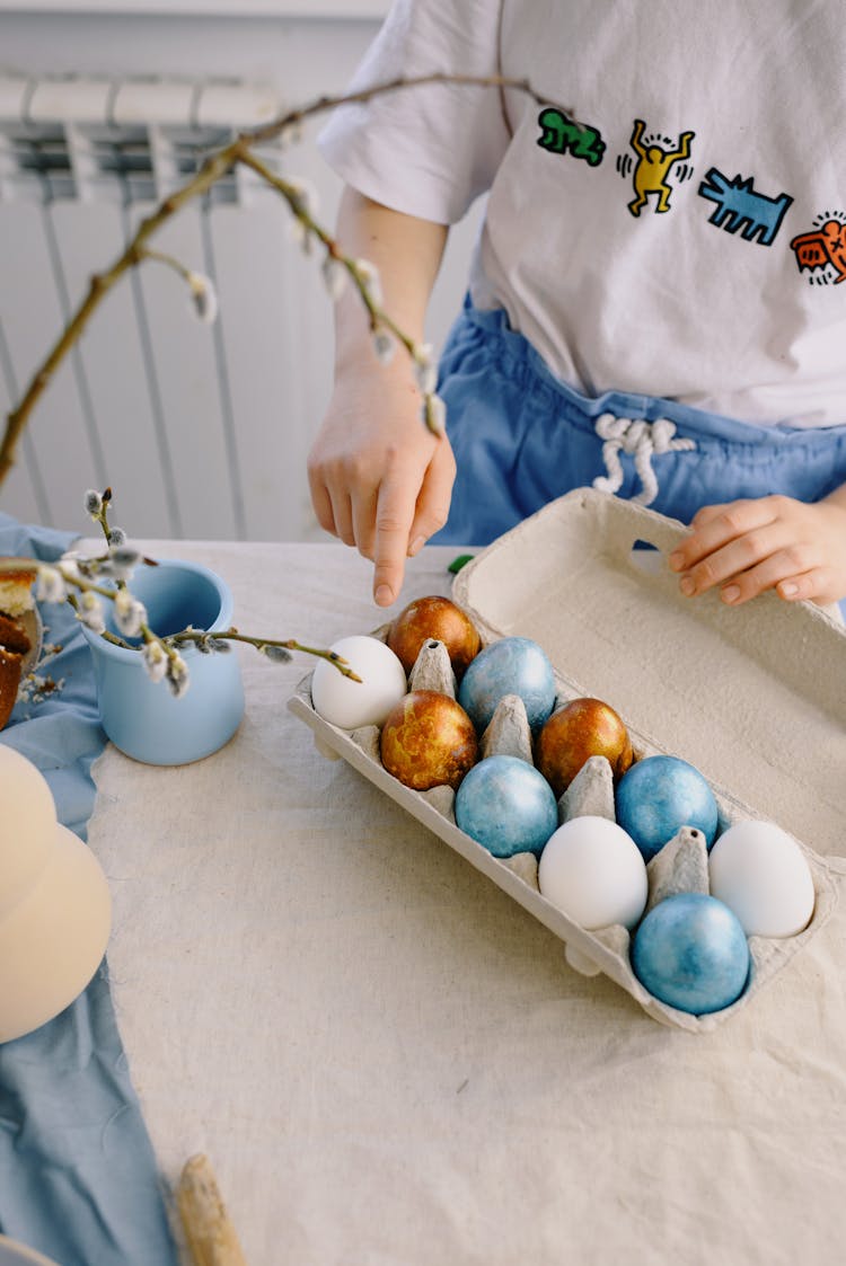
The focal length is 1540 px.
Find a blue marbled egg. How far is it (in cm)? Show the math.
Location: (692, 954)
Edge pixels: (659, 902), (725, 1006)
Apparent span = √((725 − 659)² + (1006 − 902)²) = 123 px
True span ≈ 4.7 cm
Depth = focal length × true span / apparent span = 1540 × 4.7 / 123 = 58.8 cm
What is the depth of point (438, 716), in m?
0.653
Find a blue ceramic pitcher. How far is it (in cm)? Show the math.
Location: (153, 701)
Edge pixels: (161, 762), (182, 563)
Apparent span = √((182 − 161)² + (762 − 563)²) = 200 px
True span ≈ 9.1 cm
Depth = focal length × true span / apparent span = 1540 × 9.1 / 200 = 70.1 cm
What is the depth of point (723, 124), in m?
0.746
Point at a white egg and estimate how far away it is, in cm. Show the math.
Location: (595, 874)
Edge pixels: (556, 831), (636, 922)
Apparent span = √((636 − 556)² + (922 − 831)²) = 121 px
True span ≈ 4.8 cm
Depth = focal length × true span / apparent span = 1540 × 4.8 / 121 = 61.1 cm
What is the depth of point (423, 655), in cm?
67.6
